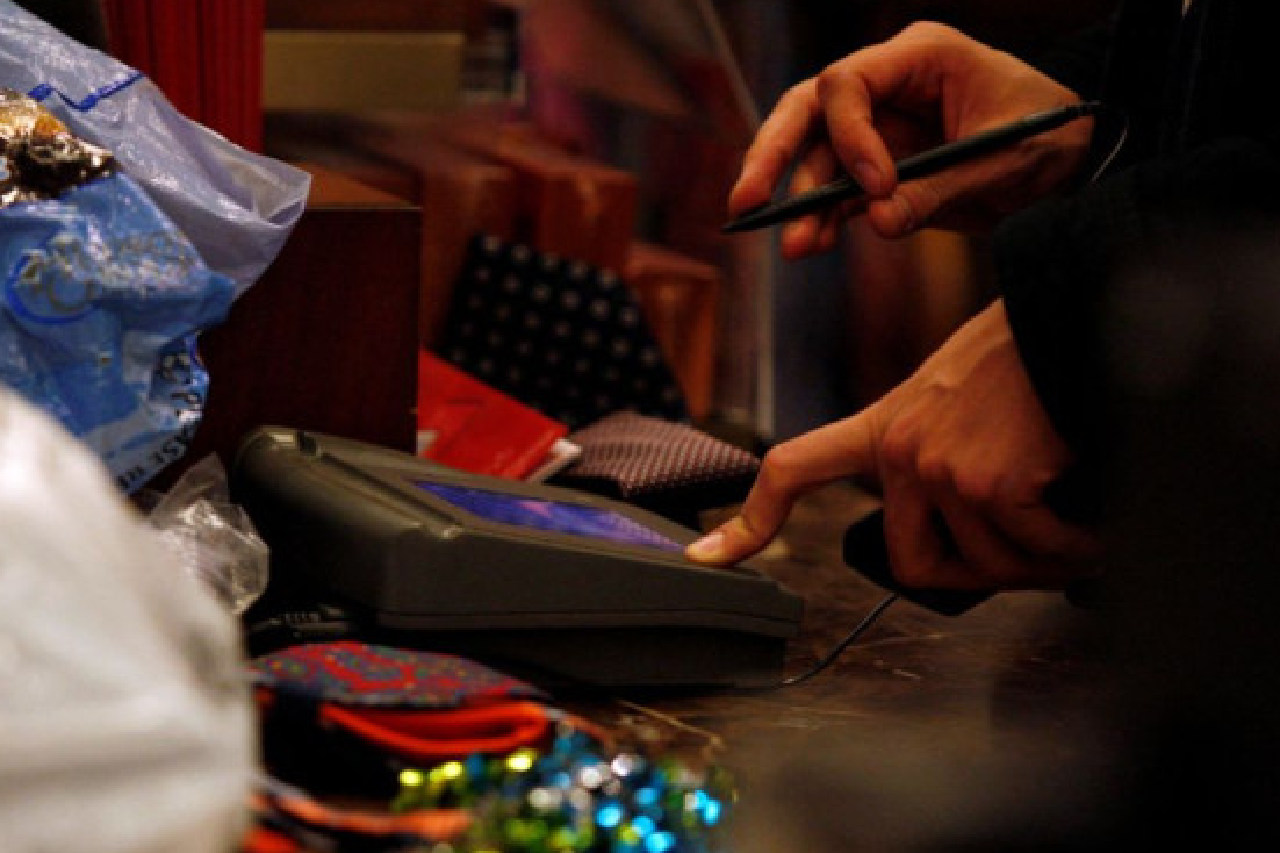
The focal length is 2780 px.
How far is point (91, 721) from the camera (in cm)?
61.7
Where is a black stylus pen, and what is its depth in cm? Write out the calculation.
Pixel: (914, 163)
Opposite edges: (723, 228), (1099, 108)
Apparent size = √((1099 - 723)² + (228 - 108)²) = 395 px
Physical size ≈ 13.4 cm
Depth = focal length · physical size / apparent size = 2780 · 13.4 / 395 = 94.3 cm
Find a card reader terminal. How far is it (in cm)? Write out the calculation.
Pixel: (495, 572)
Opposite edges: (235, 498), (784, 642)
Apparent size = √((784 - 235)² + (642 - 498)²) = 568 px
Physical size ≈ 17.7 cm
Depth = focal length · physical size / apparent size = 2780 · 17.7 / 568 = 86.6 cm
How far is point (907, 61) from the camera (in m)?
0.99
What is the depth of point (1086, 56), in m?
1.02
